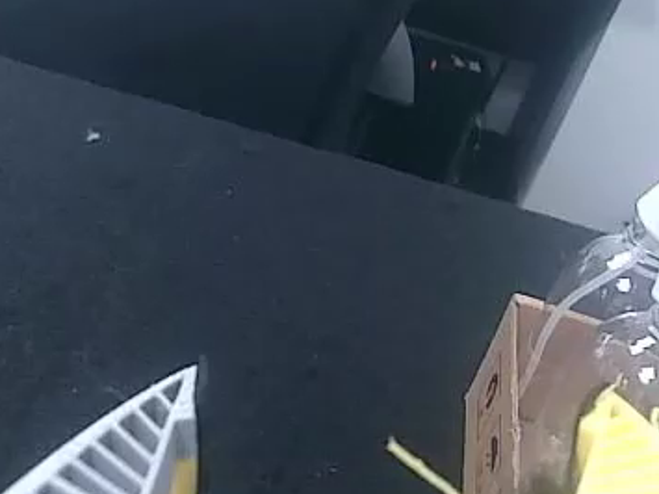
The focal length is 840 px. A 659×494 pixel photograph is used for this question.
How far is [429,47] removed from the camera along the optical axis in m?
1.850

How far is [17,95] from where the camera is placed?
0.454 metres

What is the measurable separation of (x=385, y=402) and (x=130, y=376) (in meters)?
0.102

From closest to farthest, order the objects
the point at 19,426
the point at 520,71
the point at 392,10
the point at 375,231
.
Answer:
the point at 19,426
the point at 375,231
the point at 392,10
the point at 520,71

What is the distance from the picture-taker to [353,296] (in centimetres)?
39.5

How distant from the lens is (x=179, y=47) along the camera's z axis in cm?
76.2

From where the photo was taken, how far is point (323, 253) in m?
0.416

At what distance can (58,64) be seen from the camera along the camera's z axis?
0.777m

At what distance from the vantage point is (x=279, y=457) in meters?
0.305

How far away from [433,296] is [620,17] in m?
1.620

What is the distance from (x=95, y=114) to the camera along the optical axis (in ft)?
1.507

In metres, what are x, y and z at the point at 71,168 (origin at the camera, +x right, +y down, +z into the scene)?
(-0.128, -0.039, 0.414)

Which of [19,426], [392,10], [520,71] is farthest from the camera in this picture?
[520,71]

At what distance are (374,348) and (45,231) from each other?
0.505 ft

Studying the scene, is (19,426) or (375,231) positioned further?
(375,231)

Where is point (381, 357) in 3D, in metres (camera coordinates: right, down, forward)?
(0.022, 0.048, 0.365)

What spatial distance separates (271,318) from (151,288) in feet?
0.176

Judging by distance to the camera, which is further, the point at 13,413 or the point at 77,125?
the point at 77,125

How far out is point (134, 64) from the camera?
77.2 centimetres

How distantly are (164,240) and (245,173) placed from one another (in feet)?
0.262

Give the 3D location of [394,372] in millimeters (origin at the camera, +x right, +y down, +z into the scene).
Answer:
(28, 53, 360)

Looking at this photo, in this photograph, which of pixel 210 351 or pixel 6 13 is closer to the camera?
pixel 210 351

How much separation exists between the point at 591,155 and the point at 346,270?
1.663 meters
